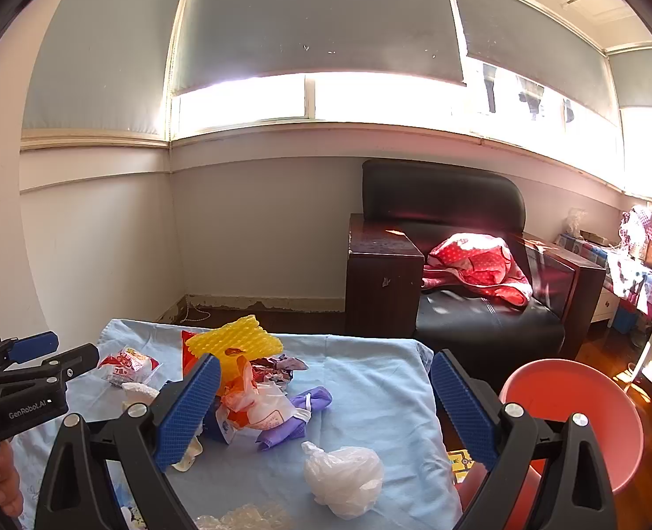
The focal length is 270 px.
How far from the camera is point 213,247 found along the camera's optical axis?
1.379 meters

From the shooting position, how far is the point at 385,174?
109.1 cm

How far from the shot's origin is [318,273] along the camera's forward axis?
1416 mm

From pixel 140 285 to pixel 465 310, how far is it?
1332mm

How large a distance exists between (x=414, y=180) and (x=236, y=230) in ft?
2.934

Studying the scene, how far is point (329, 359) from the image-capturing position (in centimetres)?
35.5

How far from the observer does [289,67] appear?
106.5cm

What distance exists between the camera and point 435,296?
79.7 cm

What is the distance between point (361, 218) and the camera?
1.142m

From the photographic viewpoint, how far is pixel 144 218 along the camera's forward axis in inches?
42.51

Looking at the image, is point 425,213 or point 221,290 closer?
point 425,213

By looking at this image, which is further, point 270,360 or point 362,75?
point 362,75

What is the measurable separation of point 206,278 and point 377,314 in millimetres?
1140

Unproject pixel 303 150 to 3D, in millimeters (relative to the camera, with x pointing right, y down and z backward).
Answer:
(-101, -531, -1177)

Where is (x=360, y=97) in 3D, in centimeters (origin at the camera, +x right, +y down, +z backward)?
(17.1, -84.4, -116.8)

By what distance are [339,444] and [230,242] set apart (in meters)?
1.287

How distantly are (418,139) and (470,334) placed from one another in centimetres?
91.3

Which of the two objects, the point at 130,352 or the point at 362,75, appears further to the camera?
the point at 362,75

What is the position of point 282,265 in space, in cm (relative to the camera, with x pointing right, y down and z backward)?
(-22.5, 0.0, -140.7)

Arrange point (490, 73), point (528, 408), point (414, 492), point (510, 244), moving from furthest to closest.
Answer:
point (490, 73) > point (510, 244) > point (528, 408) > point (414, 492)

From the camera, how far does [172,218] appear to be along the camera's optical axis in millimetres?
1314

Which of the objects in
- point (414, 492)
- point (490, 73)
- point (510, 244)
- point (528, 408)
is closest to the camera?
point (414, 492)

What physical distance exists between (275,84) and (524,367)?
1475 millimetres
